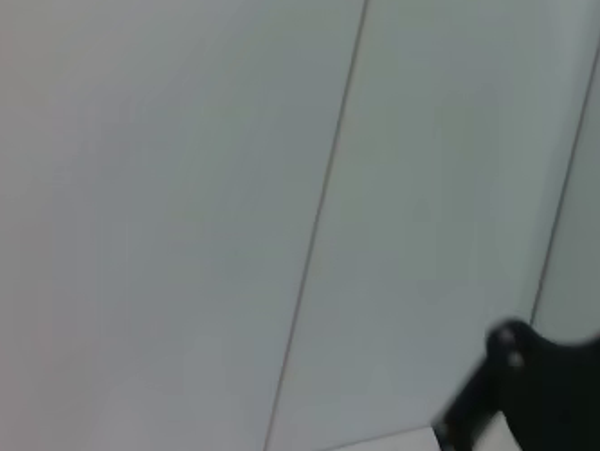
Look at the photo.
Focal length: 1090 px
Of pixel (337, 192) and pixel (213, 80), the camera is farther from pixel (337, 192).
The distance separating pixel (213, 80) and pixel (267, 222) is roughly 4.5 inches.
Judging by eye, pixel (368, 0) is 29.3 inches from the camera.
Pixel (206, 314) sits 27.4 inches from the camera.
